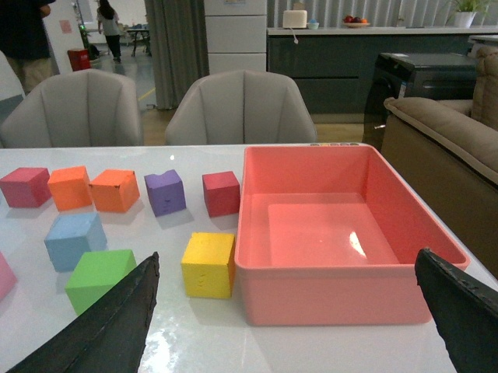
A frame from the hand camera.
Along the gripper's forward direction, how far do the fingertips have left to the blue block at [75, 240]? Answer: 26.0 centimetres.
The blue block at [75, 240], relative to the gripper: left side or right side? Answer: Left.
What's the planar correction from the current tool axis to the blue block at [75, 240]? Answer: Left 25.2 centimetres; down 20.6 centimetres.
